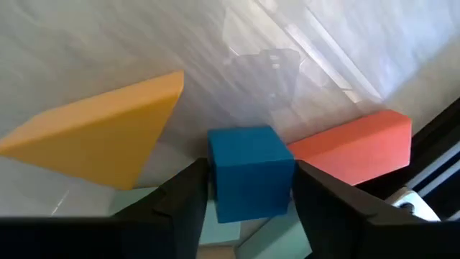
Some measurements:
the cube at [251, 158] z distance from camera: 4 in
